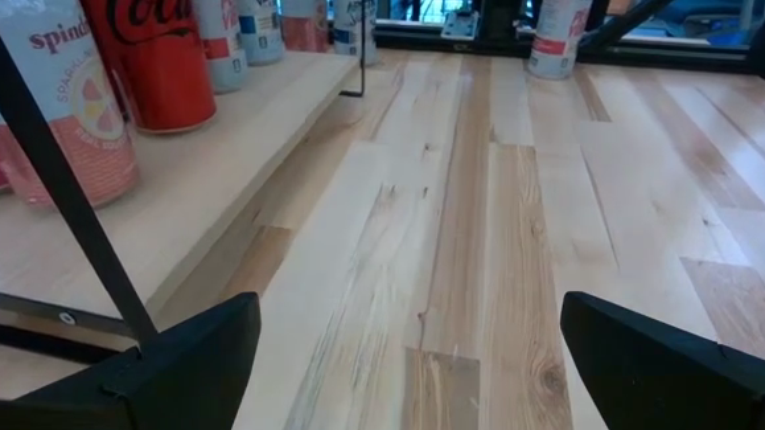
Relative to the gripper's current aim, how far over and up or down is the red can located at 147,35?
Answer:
16.3 centimetres to the left / 8.6 centimetres up.
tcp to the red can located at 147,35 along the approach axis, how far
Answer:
21.8 centimetres.
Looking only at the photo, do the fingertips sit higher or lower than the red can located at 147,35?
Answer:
Lower.
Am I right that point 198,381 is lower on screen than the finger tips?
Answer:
Yes.
